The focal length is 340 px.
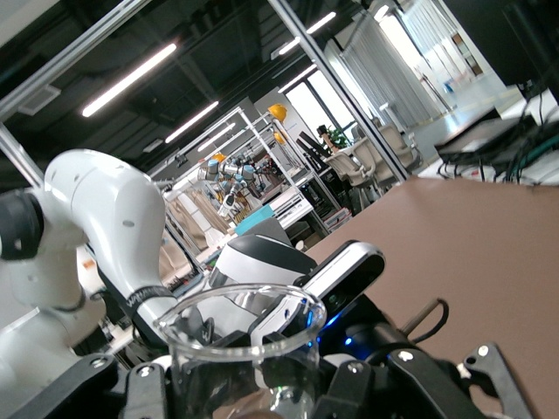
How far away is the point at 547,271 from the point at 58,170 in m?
0.696

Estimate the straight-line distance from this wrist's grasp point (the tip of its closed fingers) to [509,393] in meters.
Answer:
0.140

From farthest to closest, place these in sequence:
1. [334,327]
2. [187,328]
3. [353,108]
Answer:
[353,108]
[334,327]
[187,328]

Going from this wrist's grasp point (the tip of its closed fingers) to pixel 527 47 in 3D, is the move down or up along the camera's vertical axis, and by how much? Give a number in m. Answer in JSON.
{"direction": "up", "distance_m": 0.402}

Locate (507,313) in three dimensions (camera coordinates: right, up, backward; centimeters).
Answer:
(30.3, -13.8, -44.8)

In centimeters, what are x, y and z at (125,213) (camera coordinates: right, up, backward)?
(-19.5, -0.3, -42.0)

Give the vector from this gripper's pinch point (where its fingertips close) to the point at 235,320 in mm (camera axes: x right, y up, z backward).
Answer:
(-9, 12, 18)

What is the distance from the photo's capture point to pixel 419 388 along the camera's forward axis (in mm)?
89

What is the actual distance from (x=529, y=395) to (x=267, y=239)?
1.022 ft

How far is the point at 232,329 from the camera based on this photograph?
0.145m

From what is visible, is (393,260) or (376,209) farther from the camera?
(376,209)

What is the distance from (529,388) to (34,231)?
2.156 feet

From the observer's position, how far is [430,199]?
0.984 meters

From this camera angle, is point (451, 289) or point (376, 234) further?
point (376, 234)

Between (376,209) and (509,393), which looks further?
(376,209)

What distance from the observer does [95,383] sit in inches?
3.75

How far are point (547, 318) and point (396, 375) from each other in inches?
16.84

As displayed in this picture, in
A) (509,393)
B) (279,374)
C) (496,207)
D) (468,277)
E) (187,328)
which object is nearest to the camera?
(279,374)

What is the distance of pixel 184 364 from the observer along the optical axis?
0.334 feet

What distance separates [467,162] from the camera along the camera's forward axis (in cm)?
101.7

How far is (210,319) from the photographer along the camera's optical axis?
141mm

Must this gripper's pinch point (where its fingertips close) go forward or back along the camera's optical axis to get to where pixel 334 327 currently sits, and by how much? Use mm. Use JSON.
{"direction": "forward", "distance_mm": 115}

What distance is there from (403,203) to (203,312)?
105.5 cm

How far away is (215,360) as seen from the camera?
0.100 m

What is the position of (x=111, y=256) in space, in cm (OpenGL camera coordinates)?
(-20.4, -5.4, -40.4)

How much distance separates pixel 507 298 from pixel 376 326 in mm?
315

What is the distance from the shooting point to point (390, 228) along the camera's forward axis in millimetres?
988
